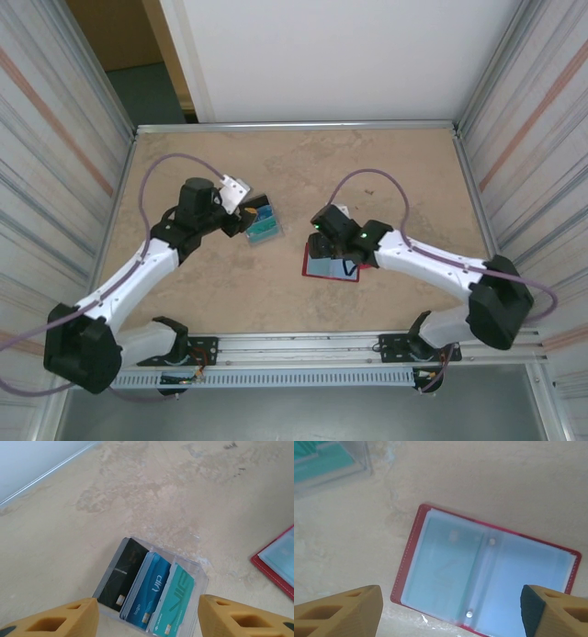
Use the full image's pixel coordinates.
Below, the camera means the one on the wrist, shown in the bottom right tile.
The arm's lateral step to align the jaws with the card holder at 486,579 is 0.032m to the right.
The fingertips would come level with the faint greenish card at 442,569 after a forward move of 0.079m.
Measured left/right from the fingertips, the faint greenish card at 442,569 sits 0.010m to the left.
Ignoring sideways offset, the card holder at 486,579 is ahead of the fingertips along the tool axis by 0.071m.
